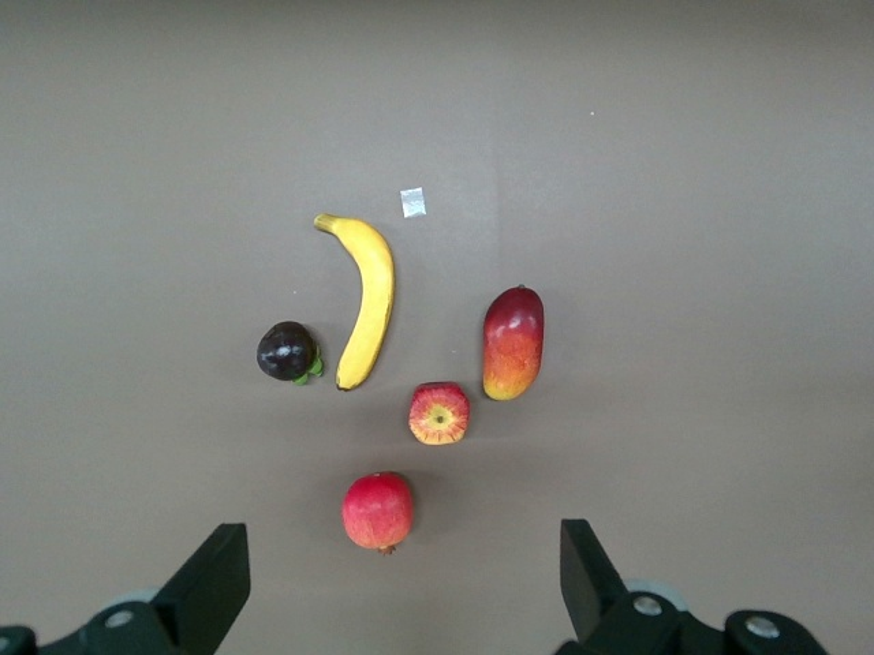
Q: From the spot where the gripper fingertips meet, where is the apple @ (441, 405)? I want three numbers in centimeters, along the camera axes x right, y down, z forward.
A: (1.1, 1.2, 37.7)
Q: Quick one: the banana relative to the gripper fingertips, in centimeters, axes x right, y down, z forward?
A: (-7.5, -16.2, 38.9)
